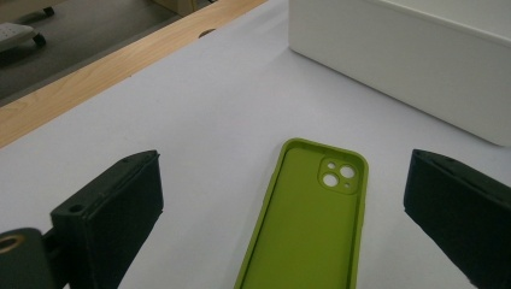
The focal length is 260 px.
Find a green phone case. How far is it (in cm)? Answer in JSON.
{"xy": [303, 251], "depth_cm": 19.2}
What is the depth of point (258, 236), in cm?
19.9
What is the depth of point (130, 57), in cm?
37.3
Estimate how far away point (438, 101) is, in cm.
25.0
